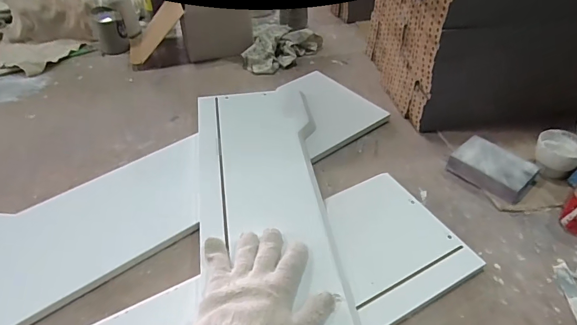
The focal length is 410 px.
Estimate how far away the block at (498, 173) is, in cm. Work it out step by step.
Edges: (455, 149), (530, 188)
Physical size ≈ 11.6 cm
Size in the image = √((530 − 455)² + (188 − 149)²) = 85 px
Depth = focal length × physical size ÷ size in the image = 410 × 11.6 ÷ 85 = 56.0 cm
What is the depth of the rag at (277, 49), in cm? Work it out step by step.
Edges: (245, 50), (319, 50)
Physical size ≈ 14.9 cm
Size in the image = 319 − 245 = 74 px
Depth = focal length × physical size ÷ size in the image = 410 × 14.9 ÷ 74 = 82.6 cm
